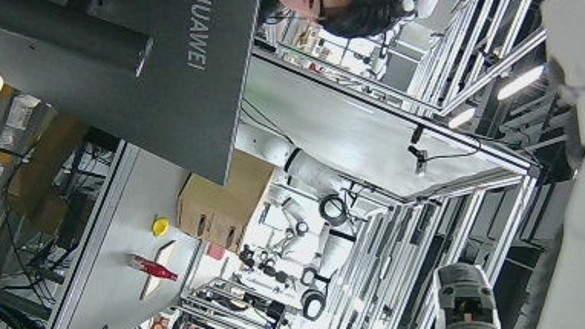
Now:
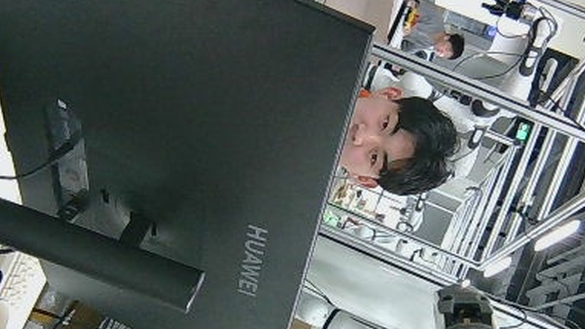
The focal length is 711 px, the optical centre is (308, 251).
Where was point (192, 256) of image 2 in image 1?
[139, 22]
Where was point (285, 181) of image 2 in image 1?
out of view
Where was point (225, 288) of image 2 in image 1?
[175, 60]
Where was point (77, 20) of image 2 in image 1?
out of view
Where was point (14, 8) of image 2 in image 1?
out of view
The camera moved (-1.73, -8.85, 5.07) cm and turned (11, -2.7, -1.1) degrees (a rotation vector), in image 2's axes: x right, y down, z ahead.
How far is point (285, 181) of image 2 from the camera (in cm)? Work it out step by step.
Match in image 1: out of view, so can't triangulate
Depth by eye ≈ 57.0 cm
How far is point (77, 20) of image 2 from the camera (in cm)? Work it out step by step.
Match in image 1: out of view, so can't triangulate
Depth by eye ≈ 54.2 cm
